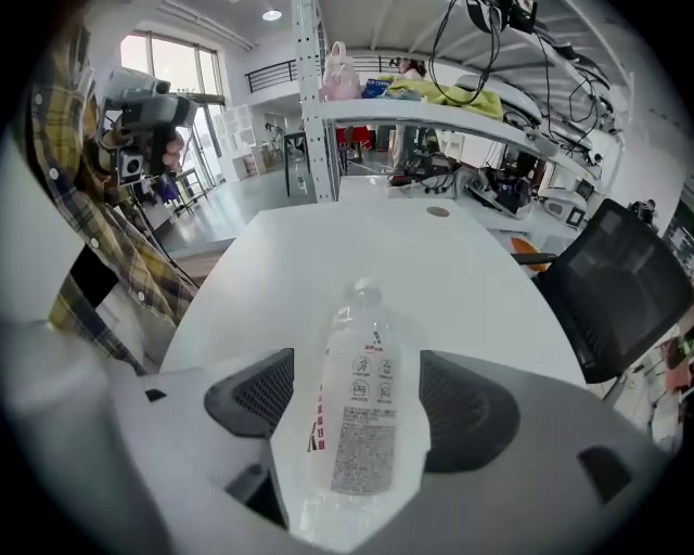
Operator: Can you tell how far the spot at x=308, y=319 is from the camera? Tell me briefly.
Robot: Somewhere near 20.4 cm.
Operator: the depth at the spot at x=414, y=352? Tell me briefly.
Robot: 16.5 cm, roughly.
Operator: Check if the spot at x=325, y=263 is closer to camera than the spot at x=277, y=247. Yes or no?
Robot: Yes
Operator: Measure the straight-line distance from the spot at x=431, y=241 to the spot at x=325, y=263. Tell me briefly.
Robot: Around 20.5 cm, point to point.
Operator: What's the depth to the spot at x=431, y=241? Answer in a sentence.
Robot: I'd estimate 29.9 cm.
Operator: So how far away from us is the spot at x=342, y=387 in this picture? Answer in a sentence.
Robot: It's roughly 13.5 cm from the lens.
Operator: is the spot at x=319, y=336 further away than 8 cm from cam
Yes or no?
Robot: Yes
